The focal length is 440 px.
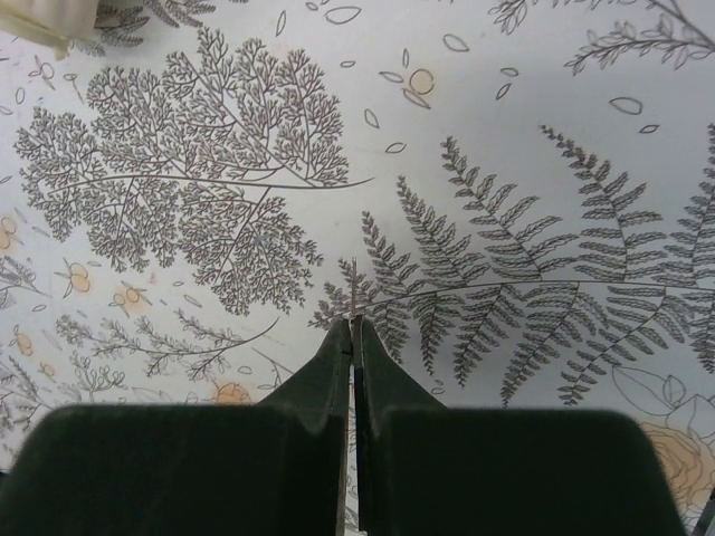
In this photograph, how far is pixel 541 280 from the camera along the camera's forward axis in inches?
5.80

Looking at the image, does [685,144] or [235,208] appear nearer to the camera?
[685,144]

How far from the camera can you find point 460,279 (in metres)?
0.15

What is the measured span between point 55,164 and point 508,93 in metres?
0.18

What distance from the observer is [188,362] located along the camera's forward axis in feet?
0.68

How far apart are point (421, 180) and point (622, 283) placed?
7.3cm

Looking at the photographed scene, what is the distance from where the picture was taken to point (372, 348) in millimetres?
113

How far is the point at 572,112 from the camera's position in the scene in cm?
12.7

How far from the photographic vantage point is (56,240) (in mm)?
203

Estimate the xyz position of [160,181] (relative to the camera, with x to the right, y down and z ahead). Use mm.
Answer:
(-79, -37, 175)

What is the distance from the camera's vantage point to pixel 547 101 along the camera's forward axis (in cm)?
12.7

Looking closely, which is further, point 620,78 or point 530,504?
point 620,78

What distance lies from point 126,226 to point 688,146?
20.4 cm

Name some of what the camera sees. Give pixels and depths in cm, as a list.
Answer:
- thin metal strip (354,285): 16.8 cm

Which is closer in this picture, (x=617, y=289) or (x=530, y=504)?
(x=530, y=504)

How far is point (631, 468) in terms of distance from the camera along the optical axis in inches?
1.23

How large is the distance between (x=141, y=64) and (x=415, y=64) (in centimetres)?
10.1

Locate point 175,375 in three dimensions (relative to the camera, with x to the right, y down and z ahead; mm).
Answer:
(-89, 50, 214)
